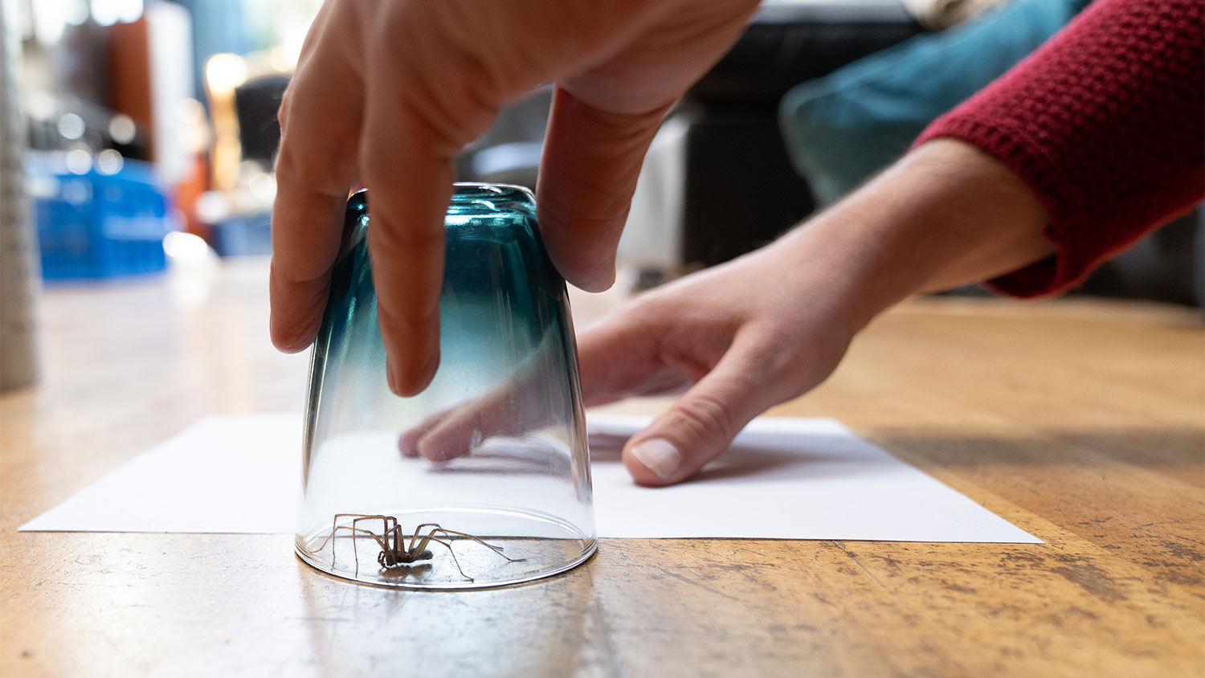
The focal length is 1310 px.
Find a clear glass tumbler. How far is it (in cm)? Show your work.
Pixel: (455, 434)
Edges: (423, 586), (488, 185)
Size in the image = sqrt((488 - 423)**2 + (586 - 185)**2) = 406 px
Actual size ~ 11.5 cm
Distance from the camera = focal length * actual size / size in the image = 1310 * 11.5 / 406 = 37.1 cm
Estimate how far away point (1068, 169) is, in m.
0.492
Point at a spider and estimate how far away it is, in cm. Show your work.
Pixel: (397, 542)
Edges: (327, 535), (522, 559)
Size in the image = sqrt((522 - 327)**2 + (559 - 535)**2) = 196 px
Actual size ~ 5.4 cm
Distance from the camera = focal length * actual size / size in the image = 1310 * 5.4 / 196 = 36.1 cm
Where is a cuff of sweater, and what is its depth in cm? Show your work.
Pixel: (1046, 194)
Edges: (957, 112), (1072, 286)
Size in the image = sqrt((1072 - 957)**2 + (286 - 112)**2) = 209 px
Actual size ~ 8.0 cm
Distance from the camera = focal length * actual size / size in the image = 1310 * 8.0 / 209 = 50.1 cm
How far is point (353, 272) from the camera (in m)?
0.372
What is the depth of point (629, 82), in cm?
33.1
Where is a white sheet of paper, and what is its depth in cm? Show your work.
Pixel: (715, 501)
Edges: (28, 523), (1033, 537)
Size in the image = sqrt((1033 - 28)**2 + (537 - 523)**2) = 1005 px
Actual size ~ 33.3 cm
Distance from the camera = focal length * actual size / size in the image = 1310 * 33.3 / 1005 = 43.4 cm
